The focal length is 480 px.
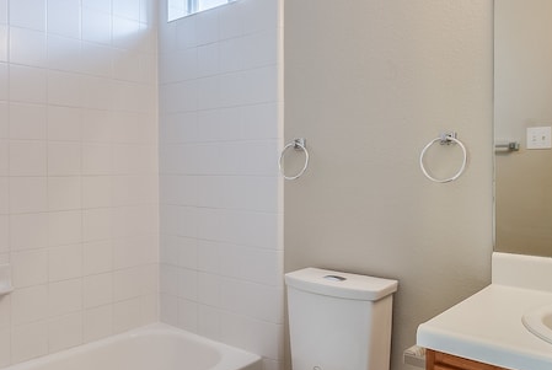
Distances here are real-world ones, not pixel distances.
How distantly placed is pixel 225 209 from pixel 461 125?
1122mm

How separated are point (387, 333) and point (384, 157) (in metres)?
0.62

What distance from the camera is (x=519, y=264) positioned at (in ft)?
4.79

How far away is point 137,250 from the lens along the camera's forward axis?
2.49m

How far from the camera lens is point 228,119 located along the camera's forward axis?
2229 millimetres

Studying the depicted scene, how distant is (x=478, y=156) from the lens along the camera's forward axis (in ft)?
5.09

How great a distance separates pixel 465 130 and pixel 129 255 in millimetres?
1704

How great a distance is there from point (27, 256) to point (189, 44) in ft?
4.05

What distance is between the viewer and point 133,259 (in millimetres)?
2473

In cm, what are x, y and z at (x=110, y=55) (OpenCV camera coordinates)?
(-82, -64, 234)

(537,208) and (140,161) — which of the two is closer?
(537,208)

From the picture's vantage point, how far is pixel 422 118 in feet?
5.48

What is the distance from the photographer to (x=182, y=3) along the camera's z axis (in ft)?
8.42

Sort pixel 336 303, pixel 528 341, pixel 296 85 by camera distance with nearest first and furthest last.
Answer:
pixel 528 341 → pixel 336 303 → pixel 296 85

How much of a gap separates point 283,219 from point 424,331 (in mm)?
1028

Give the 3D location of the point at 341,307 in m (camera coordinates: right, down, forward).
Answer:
(0.22, 0.42, 1.67)

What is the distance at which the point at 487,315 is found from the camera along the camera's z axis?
3.96 ft

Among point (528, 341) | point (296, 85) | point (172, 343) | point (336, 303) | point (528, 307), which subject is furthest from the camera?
point (172, 343)

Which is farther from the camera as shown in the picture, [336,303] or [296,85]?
[296,85]

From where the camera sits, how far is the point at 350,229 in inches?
73.8

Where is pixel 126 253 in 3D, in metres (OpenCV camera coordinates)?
(-0.76, 0.35, 2.44)

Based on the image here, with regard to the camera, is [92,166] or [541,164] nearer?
[541,164]

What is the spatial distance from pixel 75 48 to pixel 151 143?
23.8 inches
